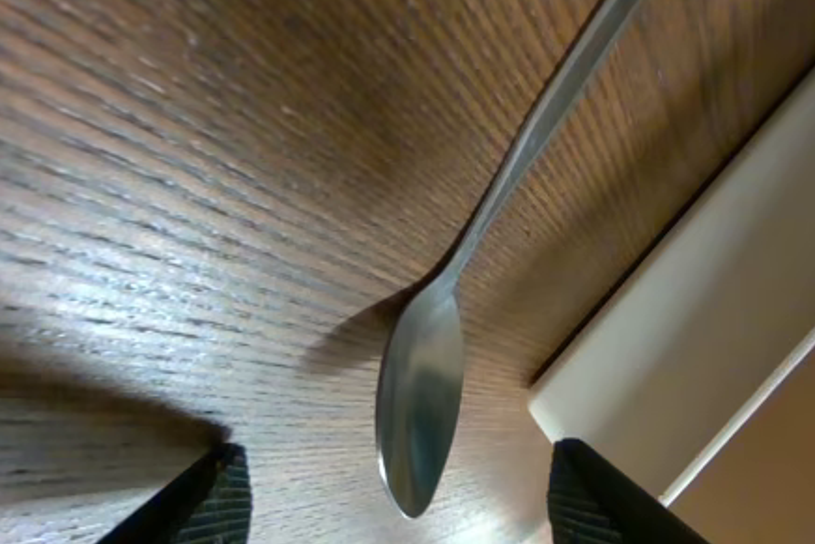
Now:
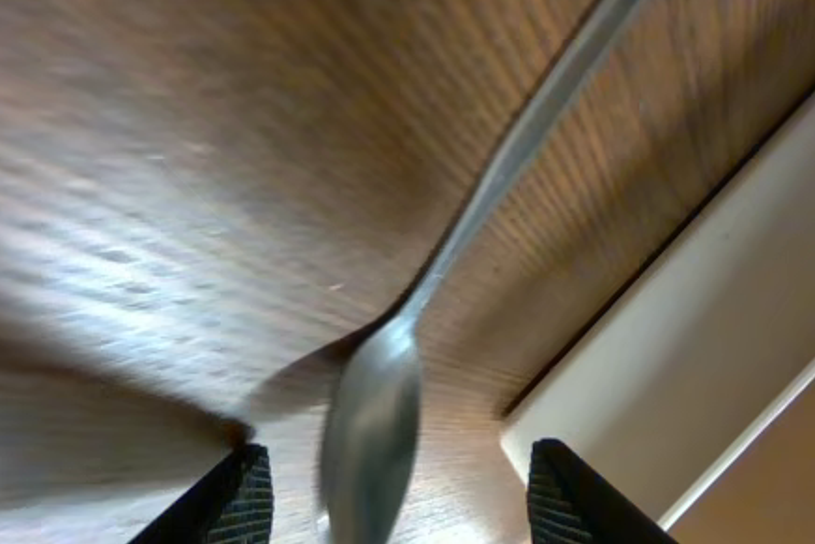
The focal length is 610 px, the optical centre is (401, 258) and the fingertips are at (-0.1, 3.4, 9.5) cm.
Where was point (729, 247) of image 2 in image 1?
[739, 218]
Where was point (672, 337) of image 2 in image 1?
[689, 302]
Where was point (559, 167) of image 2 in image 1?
[584, 132]
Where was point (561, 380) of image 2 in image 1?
[584, 348]
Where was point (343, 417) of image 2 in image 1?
[396, 369]
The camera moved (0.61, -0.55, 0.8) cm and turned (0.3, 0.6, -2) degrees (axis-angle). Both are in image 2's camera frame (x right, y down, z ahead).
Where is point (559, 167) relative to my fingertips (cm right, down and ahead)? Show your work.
Match in image 1: (584, 132)
Lens distortion: small
Without the rotation = (584, 132) rotated by (-0.3, -0.6, 2) degrees = (581, 142)
Shift in y = 142 - 167 = -25 px
Pixels from centre = 142 - 258 = -116 px
Depth = (focal length · move down - pixels from centre · move ahead) / shift = (610 · (-0.55) - (-116) · 0.8) / (-25) = (-335.5 - (-92.8)) / (-25) = -242.7 / (-25) = 9.7 cm
Right of the camera = (x - centre x) · depth / focal length = (559 - 401) · 9.7 / 610 = 2.5 cm
Down from the camera = (y - centre y) · depth / focal length = (167 - 258) · 9.7 / 610 = -1.4 cm
From the fingertips = (right, down, depth) - fingertips = (2.5, -1.4, 9.7) - (-0.1, 3.4, 9.5) = (2.6, -4.8, 0.2) cm
Between the fingers? no
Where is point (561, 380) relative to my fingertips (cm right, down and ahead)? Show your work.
Match in image 1: (584, 348)
Lens distortion: small
Without the rotation = (584, 348) rotated by (-0.3, -0.6, 2) degrees = (574, 357)
Shift in y = 357 - 380 = -23 px
Pixels from centre = 357 - 258 = 99 px
Depth = (focal length · move down - pixels from centre · move ahead) / shift = (610 · (-0.55) - 99 · 0.8) / (-23) = (-335.5 - 79.2) / (-23) = -414.7 / (-23) = 18.0 cm
Right of the camera = (x - centre x) · depth / focal length = (561 - 401) · 18.0 / 610 = 4.7 cm
Down from the camera = (y - centre y) · depth / focal length = (380 - 258) · 18.0 / 610 = 3.6 cm
From the fingertips = (right, down, depth) - fingertips = (4.7, 3.6, 18.0) - (-0.1, 3.4, 9.5) = (4.8, 0.2, 8.5) cm
Between the fingers? no
